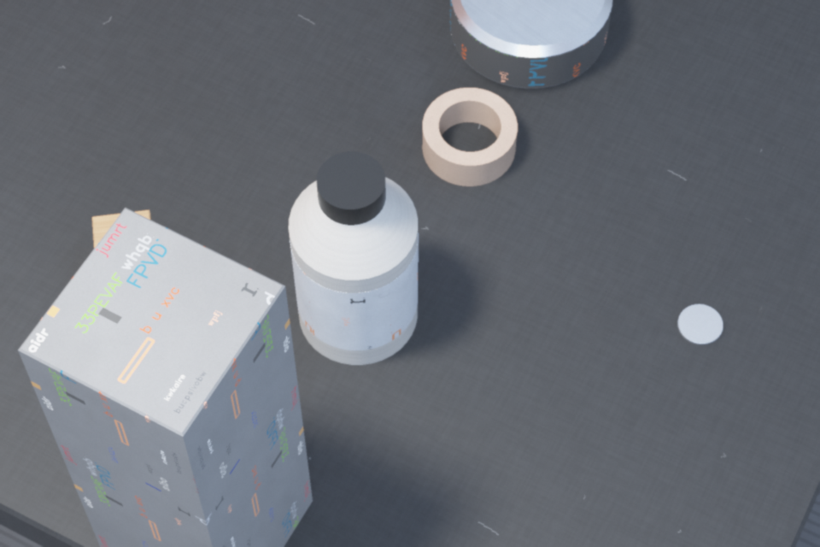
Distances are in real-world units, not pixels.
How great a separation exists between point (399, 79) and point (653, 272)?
0.173 meters

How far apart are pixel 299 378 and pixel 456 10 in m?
0.215

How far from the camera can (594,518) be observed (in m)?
0.803

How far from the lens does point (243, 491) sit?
2.295 ft

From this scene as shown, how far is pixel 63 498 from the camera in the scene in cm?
80.9

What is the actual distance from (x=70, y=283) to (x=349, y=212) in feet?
0.506

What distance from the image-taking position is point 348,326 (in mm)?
810

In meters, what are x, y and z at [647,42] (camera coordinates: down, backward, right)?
(-0.124, -0.941, 0.128)

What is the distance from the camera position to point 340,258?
76.9cm

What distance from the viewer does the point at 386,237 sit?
0.770 meters

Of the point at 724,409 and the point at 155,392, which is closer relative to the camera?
the point at 155,392

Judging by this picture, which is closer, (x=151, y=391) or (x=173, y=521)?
(x=151, y=391)

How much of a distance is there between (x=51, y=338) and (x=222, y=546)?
13.1 cm

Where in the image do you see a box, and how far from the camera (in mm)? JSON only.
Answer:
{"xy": [173, 394], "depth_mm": 612}

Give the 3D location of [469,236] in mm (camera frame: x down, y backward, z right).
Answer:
(-19, -880, 30)

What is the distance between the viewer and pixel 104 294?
2.075 ft

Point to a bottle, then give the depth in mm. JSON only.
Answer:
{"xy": [355, 261], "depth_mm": 769}

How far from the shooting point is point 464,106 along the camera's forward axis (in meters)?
0.902

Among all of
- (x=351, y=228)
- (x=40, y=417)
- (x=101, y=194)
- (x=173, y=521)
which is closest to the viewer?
(x=173, y=521)
